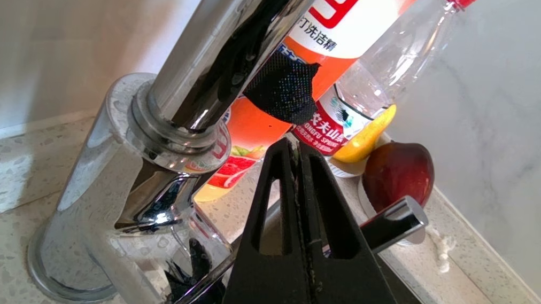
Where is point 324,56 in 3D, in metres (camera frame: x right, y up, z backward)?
(0.025, 0.045, -0.165)

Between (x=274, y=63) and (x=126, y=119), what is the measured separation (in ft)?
0.281

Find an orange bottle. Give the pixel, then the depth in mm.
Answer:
(324, 44), 161 mm

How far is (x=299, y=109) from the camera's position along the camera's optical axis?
0.186 meters

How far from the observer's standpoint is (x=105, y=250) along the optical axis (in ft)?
0.389

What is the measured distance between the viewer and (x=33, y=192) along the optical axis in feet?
0.537

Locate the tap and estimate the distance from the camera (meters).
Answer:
(174, 134), 0.107 meters

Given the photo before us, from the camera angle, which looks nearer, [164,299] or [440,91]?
[164,299]

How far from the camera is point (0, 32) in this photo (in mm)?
108

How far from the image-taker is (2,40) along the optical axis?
0.110 meters

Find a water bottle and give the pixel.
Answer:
(393, 54)

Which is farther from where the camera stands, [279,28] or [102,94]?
[102,94]

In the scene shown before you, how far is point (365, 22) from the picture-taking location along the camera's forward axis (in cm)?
15.6

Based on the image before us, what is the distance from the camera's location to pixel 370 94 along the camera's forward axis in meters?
0.235

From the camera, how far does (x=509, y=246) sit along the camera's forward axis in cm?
41.3

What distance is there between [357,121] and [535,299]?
0.368 metres

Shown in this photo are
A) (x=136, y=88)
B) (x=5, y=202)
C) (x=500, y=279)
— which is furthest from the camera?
(x=500, y=279)

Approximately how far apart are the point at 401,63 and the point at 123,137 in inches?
7.43

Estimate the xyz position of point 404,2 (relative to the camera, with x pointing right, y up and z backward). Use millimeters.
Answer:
(59, 66, -154)

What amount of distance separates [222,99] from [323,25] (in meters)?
0.075
